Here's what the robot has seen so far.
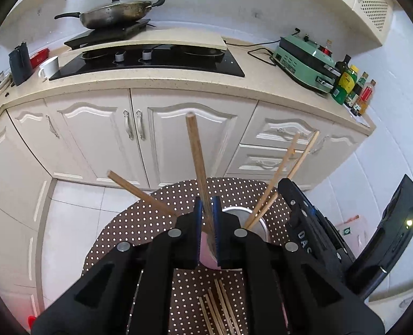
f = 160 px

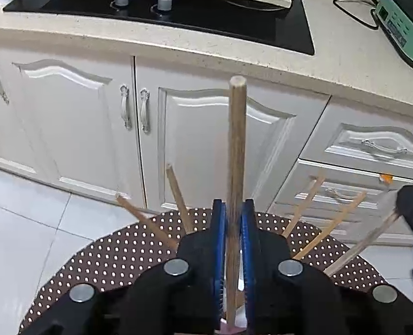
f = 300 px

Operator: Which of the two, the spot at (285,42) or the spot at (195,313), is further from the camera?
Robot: spot at (285,42)
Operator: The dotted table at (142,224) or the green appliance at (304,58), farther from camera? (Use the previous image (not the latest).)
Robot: green appliance
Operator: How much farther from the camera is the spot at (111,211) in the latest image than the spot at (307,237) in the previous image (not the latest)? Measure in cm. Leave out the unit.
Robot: 105.8
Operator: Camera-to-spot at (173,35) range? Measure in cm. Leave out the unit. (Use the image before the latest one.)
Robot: 43.8
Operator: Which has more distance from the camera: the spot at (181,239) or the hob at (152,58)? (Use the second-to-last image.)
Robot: hob at (152,58)
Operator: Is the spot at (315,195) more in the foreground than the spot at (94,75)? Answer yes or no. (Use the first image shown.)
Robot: no
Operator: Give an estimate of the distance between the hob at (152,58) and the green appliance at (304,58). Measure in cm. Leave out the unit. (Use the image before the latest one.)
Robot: 58.6
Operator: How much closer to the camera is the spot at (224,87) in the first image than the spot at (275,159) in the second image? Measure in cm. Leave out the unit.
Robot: 31.9
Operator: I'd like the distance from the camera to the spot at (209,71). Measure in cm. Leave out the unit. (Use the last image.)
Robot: 55.1
